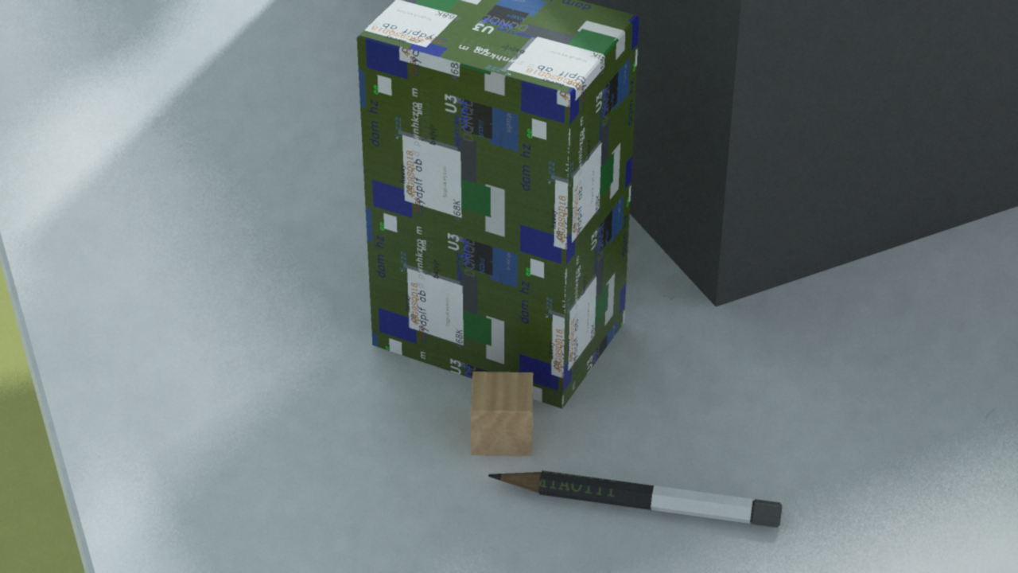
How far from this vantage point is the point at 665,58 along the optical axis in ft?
2.961

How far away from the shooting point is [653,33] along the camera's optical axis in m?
0.906

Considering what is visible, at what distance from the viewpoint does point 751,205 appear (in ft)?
2.953

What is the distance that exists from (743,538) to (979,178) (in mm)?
245

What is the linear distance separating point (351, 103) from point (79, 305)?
0.197 metres

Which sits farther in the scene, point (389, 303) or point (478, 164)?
point (389, 303)

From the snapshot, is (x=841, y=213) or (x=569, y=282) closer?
(x=569, y=282)

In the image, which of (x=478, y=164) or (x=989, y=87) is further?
(x=989, y=87)

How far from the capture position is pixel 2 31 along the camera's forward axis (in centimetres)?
110.8

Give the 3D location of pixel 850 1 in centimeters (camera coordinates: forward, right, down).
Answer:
(85.7, 14.2, -11.8)

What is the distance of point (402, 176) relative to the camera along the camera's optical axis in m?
0.838

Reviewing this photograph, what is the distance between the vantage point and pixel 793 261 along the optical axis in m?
0.934

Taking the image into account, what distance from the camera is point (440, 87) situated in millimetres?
801

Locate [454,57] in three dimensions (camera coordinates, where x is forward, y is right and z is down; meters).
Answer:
(0.794, -0.021, -0.088)

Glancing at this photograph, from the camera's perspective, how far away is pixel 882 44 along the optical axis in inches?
34.66

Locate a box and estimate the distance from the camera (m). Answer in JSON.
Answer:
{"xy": [499, 183], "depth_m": 0.816}

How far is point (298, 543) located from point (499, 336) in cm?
12.4

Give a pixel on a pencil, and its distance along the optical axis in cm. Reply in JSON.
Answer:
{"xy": [647, 496], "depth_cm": 82.1}

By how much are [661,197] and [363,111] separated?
0.580 feet
